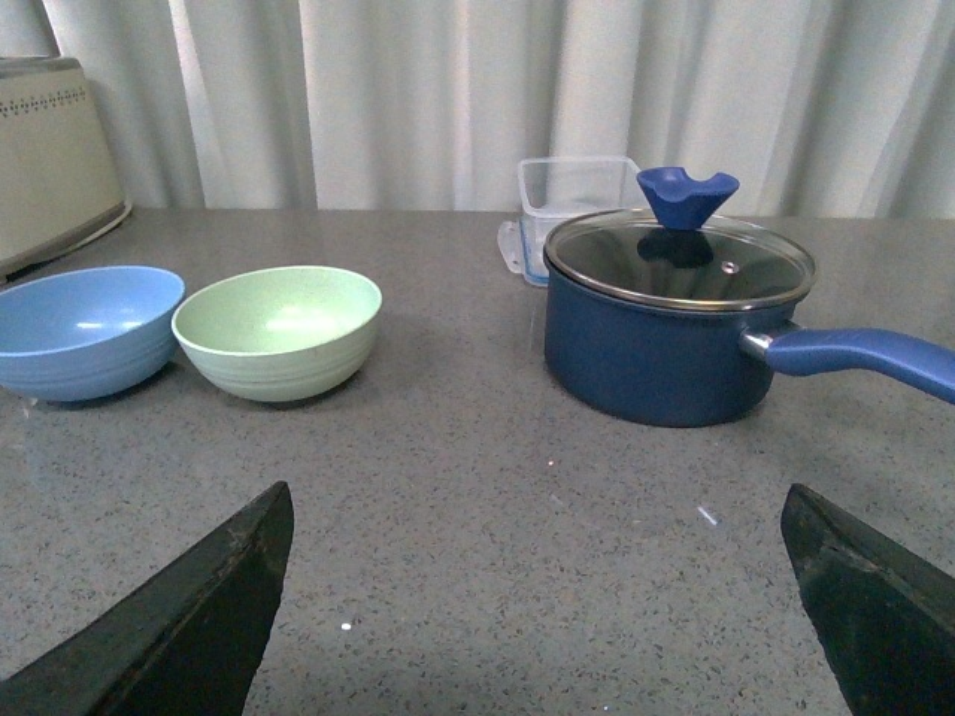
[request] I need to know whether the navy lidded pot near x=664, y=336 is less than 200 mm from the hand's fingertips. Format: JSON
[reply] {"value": false}
